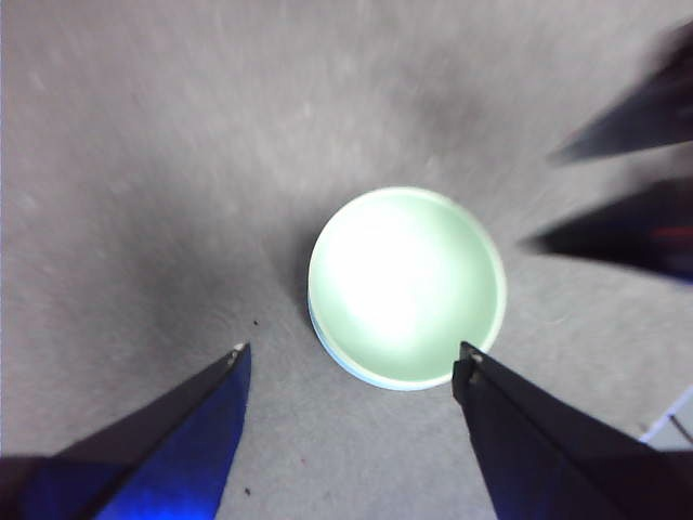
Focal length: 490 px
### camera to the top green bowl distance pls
41.2 cm

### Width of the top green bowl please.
14.3 cm

